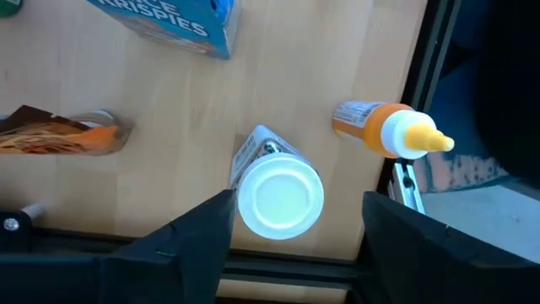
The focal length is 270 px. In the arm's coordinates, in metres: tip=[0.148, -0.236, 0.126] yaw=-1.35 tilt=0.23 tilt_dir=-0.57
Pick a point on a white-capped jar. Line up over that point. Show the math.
White-capped jar: at (278, 196)
Going straight down, the gripper lands at: (283, 182)
Offset right in the picture ≈ -0.002 m
Offset up in the picture ≈ -0.008 m
Picture right, in the arm's axes = (cos(yaw), sin(yaw)) = (cos(-1.35), sin(-1.35)) = (0.219, -0.976)
Picture up, in the arm's axes = (-sin(yaw), cos(yaw)) = (0.976, 0.219)
Move = offset right × picture right + offset up × picture up = -0.002 × (0.219, -0.976) + (-0.008) × (0.976, 0.219) = (-0.008, 0.000) m
Target = tip + move = (0.148, -0.236) + (-0.008, 0.000) = (0.140, -0.236) m
Distance to move = √((-0.008)² + 0.000²) = 0.008 m
Lined up before moving (within 0.02 m)? 0.008 < 0.02, so yes
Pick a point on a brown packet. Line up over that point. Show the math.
Brown packet: at (58, 138)
Going straight down, the gripper lands at: (283, 182)
Offset right in the picture ≈ -0.114 m
Offset up in the picture ≈ 0.022 m
Picture right, in the arm's axes = (cos(yaw), sin(yaw)) = (cos(-1.35), sin(-1.35)) = (0.219, -0.976)
Picture up, in the arm's axes = (-sin(yaw), cos(yaw)) = (0.976, 0.219)
Move = offset right × picture right + offset up × picture up = -0.114 × (0.219, -0.976) + 0.022 × (0.976, 0.219) = (-0.003, 0.116) m
Target = tip + move = (0.148, -0.236) + (-0.003, 0.116) = (0.145, -0.120) m
Distance to move = √((-0.003)² + 0.116²) = 0.116 m
Lined up before moving (within 0.02 m)? 0.116 ≥ 0.02, so no
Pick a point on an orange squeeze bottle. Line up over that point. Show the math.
Orange squeeze bottle: at (384, 134)
Going straight down, the gripper lands at: (283, 182)
Offset right in the picture ≈ 0.065 m
Offset up in the picture ≈ 0.020 m
Picture right, in the arm's axes = (cos(yaw), sin(yaw)) = (cos(-1.35), sin(-1.35)) = (0.219, -0.976)
Picture up, in the arm's axes = (-sin(yaw), cos(yaw)) = (0.976, 0.219)
Move = offset right × picture right + offset up × picture up = 0.065 × (0.219, -0.976) + 0.020 × (0.976, 0.219) = (0.034, -0.059) m
Target = tip + move = (0.148, -0.236) + (0.034, -0.059) = (0.182, -0.295) m
Distance to move = √(0.034² + (-0.059)²) = 0.068 m
Lined up before moving (within 0.02 m)? 0.068 ≥ 0.02, so no
